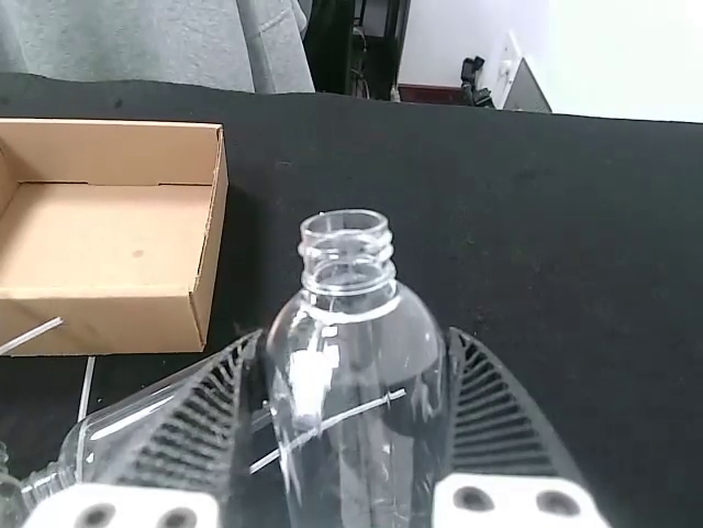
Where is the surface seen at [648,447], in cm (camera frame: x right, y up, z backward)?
(15.1, -9.4, -24.8)

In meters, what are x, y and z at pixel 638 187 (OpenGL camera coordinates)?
(0.222, 0.053, -0.380)

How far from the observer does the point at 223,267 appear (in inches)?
12.35

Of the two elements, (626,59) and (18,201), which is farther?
(626,59)

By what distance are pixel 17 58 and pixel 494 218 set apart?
49.0 centimetres

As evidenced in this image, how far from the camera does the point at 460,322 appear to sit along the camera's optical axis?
29.2cm

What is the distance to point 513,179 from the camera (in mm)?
379

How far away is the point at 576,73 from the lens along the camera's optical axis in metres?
1.008

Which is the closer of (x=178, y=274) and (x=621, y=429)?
(x=621, y=429)

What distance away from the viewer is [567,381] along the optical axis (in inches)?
10.65

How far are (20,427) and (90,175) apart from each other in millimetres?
183

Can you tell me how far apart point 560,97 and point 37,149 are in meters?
1.022

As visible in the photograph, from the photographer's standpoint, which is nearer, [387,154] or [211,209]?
[211,209]

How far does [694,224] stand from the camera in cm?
35.5

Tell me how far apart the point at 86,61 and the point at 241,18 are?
165 mm

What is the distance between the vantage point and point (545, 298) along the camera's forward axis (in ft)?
1.004

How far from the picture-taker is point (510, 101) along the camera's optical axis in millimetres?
1330

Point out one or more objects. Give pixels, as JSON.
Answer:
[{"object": "box", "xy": [204, 220]}, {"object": "upright clear bottle", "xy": [352, 363]}]
